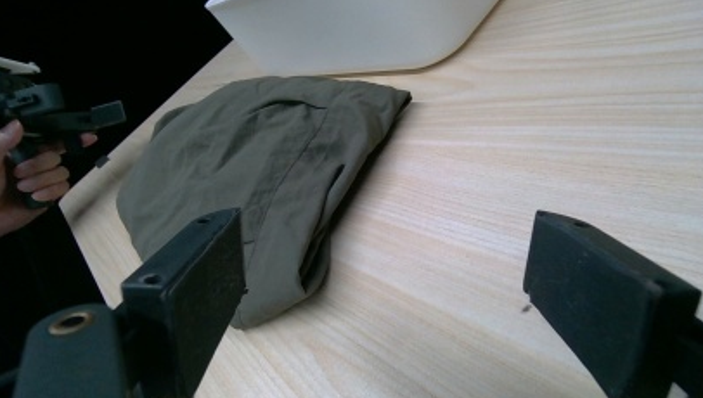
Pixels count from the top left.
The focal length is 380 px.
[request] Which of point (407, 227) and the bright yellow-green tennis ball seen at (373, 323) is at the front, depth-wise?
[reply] This photo doesn't show any bright yellow-green tennis ball.
[request] Point to the garment.
[reply] (260, 166)
